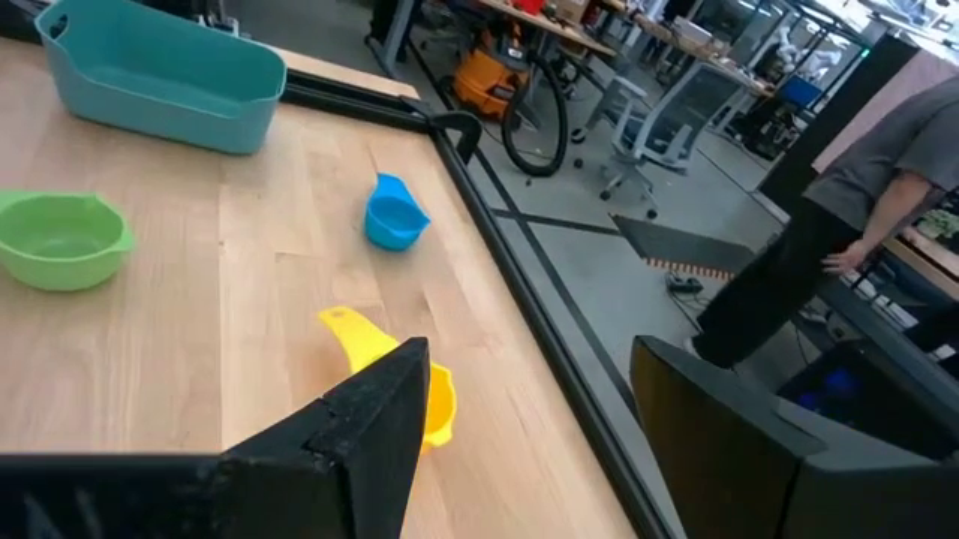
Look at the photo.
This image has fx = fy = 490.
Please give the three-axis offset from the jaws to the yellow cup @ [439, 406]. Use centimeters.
4.0 cm to the left, 15.5 cm down and 19.4 cm forward to get there.
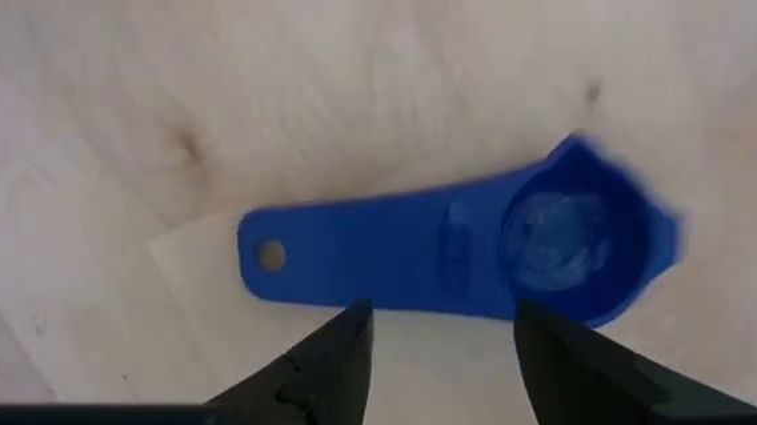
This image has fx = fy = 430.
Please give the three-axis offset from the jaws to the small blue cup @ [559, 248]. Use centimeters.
3.9 cm to the right, 0.7 cm up and 2.9 cm forward to get there.
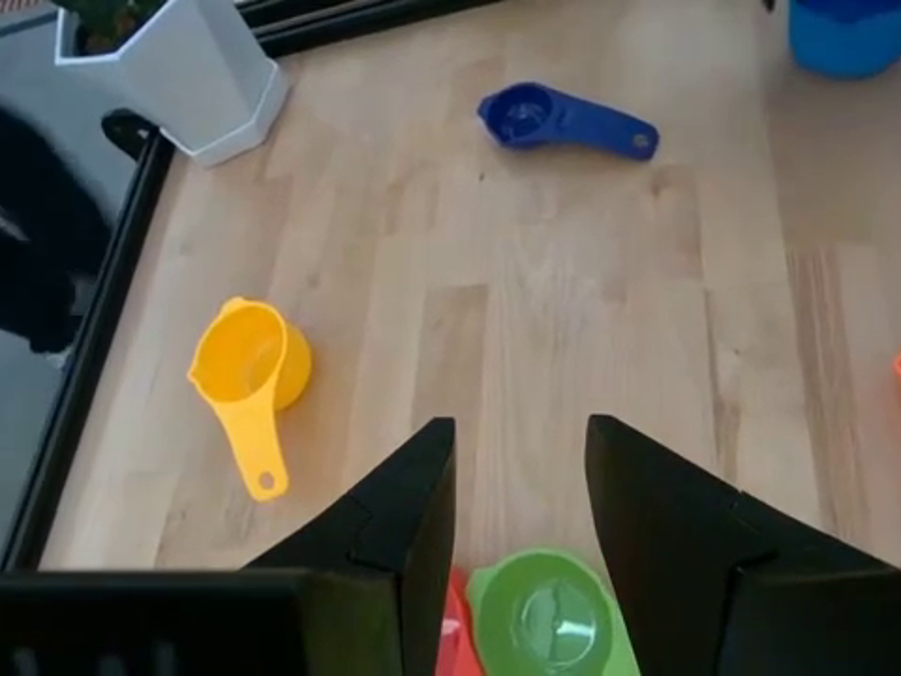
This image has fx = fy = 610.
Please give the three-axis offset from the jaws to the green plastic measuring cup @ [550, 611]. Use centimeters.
3.1 cm to the right, 18.2 cm down and 15.2 cm forward to get there.
